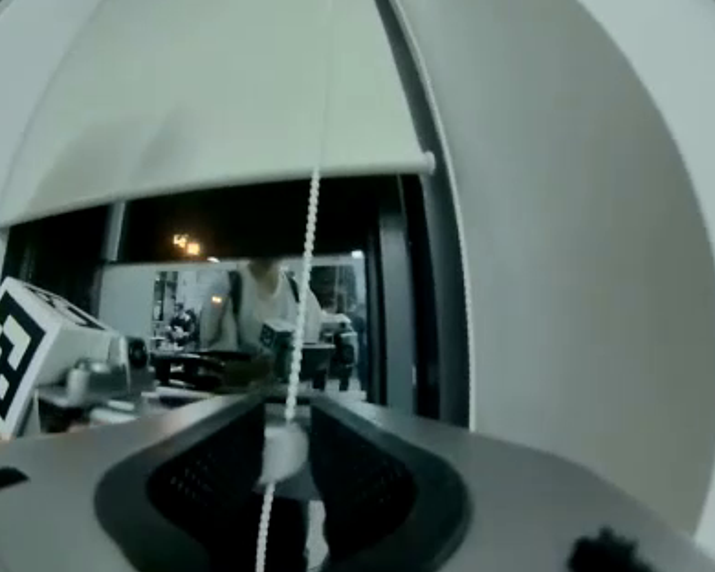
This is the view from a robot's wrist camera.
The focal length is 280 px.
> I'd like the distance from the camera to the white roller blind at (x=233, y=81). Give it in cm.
29.5
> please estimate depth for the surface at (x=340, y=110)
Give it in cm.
29.8
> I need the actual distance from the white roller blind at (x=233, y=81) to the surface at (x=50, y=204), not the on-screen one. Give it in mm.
360
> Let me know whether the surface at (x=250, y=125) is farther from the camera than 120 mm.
Yes
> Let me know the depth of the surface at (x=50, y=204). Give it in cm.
25.5
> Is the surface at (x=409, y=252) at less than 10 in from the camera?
No
